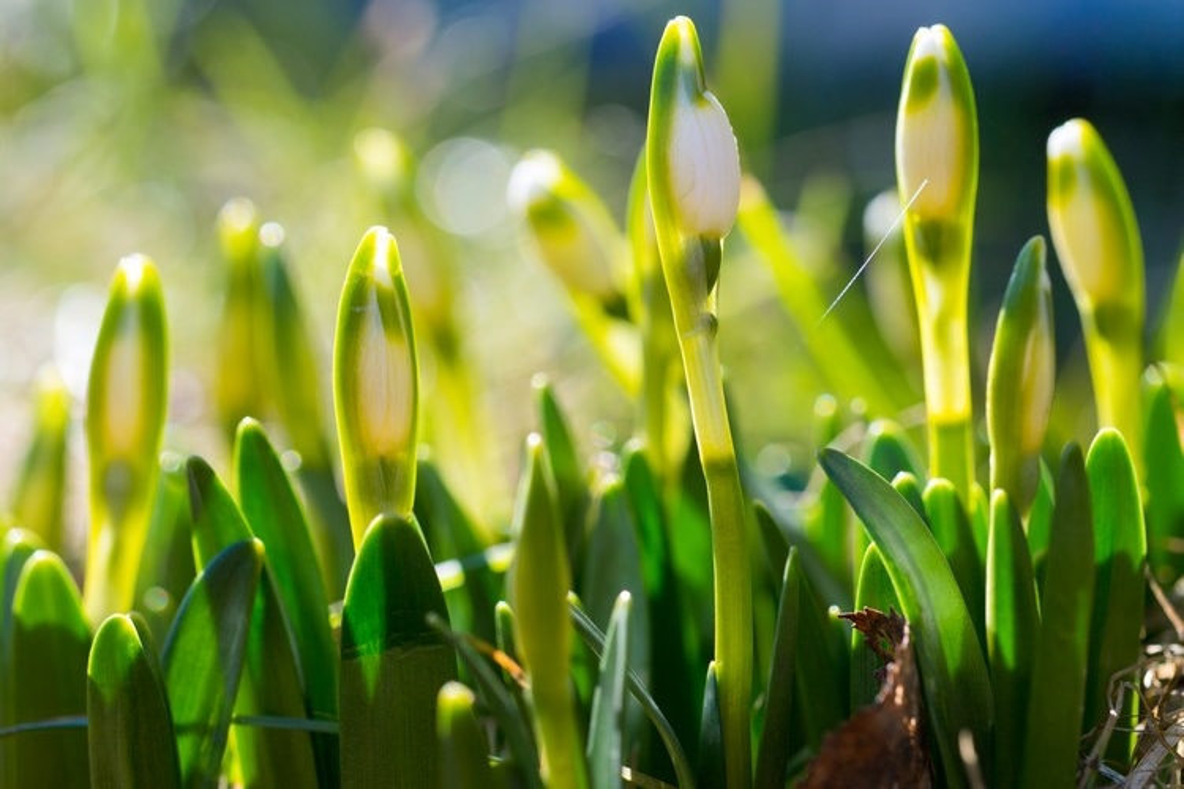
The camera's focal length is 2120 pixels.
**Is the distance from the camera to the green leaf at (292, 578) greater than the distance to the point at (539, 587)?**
yep

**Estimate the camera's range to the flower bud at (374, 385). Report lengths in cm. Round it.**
Close to 22 centimeters.

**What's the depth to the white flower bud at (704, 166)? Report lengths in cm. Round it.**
Looks like 21 centimeters.

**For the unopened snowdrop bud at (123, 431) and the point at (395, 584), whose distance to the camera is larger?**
The unopened snowdrop bud at (123, 431) lies farther out.

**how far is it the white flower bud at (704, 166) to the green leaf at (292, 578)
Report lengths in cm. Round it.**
It's about 7 centimeters.

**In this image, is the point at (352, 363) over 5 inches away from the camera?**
yep

